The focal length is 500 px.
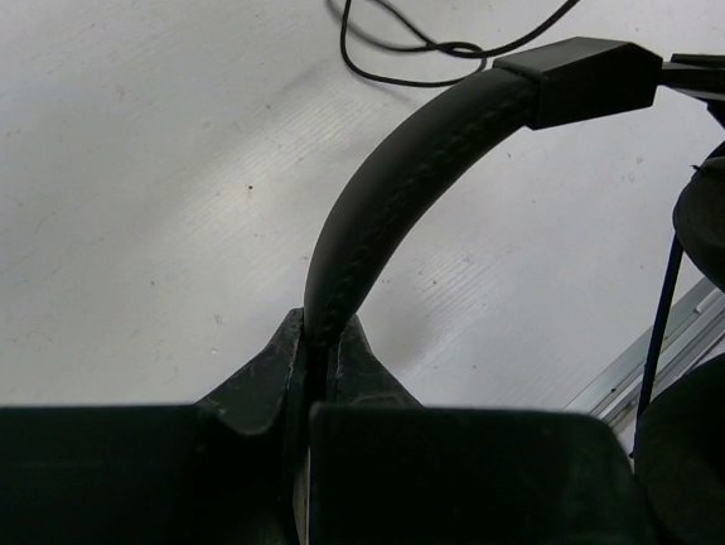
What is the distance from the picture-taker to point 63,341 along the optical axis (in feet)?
0.928

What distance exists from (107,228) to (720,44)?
47.5 cm

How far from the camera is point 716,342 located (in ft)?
1.292

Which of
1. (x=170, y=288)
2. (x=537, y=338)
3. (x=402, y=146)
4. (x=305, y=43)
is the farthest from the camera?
(x=537, y=338)

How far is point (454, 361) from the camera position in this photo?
0.342 metres

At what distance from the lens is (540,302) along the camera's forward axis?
35.8cm

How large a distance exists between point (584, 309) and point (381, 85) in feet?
0.711

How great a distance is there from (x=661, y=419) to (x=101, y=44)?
338 millimetres

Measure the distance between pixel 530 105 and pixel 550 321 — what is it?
29.2 centimetres

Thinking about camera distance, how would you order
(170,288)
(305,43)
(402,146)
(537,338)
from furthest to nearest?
1. (537,338)
2. (305,43)
3. (170,288)
4. (402,146)

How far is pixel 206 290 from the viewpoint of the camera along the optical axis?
303 millimetres

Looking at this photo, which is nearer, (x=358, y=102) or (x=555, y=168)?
(x=358, y=102)

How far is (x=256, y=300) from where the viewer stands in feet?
1.017

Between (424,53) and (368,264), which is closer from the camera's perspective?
(368,264)

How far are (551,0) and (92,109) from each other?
32.5 centimetres

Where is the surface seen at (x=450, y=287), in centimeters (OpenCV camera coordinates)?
(6.0, 1.0, 34.1)

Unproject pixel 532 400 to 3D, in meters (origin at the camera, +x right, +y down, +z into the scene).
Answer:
(0.121, 0.091, 0.356)

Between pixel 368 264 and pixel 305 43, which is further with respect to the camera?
pixel 305 43

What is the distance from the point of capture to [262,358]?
0.105 meters

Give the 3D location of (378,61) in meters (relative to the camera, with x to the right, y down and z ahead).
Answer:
(0.011, -0.141, 0.330)

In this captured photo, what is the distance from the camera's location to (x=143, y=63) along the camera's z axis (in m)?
0.294

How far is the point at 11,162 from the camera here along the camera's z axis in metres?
0.276

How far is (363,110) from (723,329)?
0.329m
